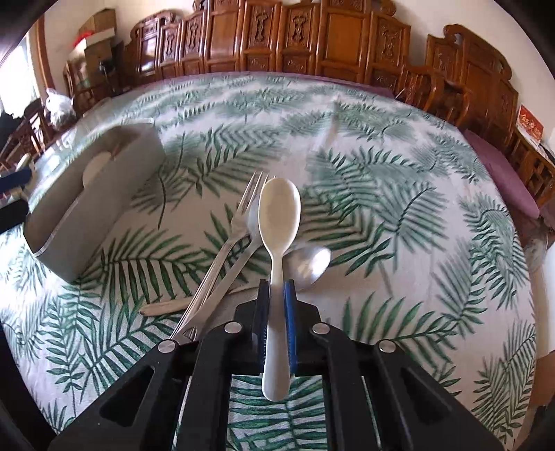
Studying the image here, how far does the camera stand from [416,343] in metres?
0.114

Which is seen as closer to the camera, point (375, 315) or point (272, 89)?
point (375, 315)

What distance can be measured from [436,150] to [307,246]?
1.030 ft

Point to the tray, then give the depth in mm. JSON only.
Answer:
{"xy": [100, 207], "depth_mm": 153}

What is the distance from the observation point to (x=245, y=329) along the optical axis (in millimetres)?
79

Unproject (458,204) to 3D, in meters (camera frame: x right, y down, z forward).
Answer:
(0.230, -0.038, 0.195)

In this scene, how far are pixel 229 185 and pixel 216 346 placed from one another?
16.4 centimetres

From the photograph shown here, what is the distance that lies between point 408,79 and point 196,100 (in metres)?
0.877

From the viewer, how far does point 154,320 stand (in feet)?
0.412

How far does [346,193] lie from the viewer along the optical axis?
196 millimetres

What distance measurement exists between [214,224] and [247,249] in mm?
39

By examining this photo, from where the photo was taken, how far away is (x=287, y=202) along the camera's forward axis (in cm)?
15.6

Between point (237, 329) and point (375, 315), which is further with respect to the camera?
point (375, 315)

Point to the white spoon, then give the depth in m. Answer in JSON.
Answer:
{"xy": [279, 211], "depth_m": 0.152}

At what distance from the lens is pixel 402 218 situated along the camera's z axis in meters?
0.179

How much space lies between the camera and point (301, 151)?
9.34 inches

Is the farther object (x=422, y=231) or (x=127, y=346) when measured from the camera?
(x=422, y=231)

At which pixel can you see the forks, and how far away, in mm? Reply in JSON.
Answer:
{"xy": [239, 222], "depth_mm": 175}

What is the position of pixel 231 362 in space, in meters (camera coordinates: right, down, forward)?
(-0.016, 0.045, 0.064)

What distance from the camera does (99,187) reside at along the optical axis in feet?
0.476
